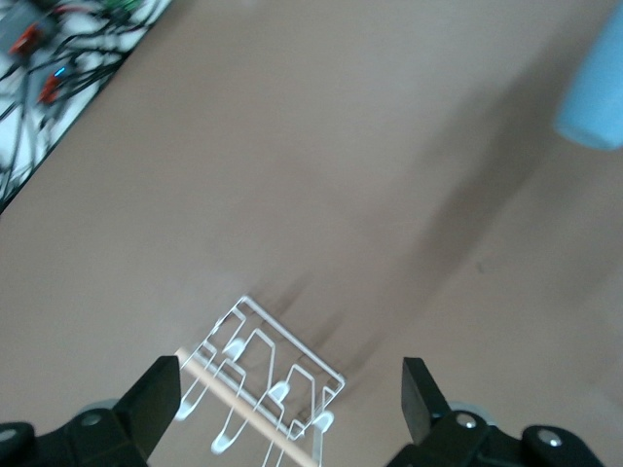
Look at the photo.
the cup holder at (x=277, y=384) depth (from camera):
0.641 metres
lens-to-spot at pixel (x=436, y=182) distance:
0.626 metres
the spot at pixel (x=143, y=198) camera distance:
0.633 metres
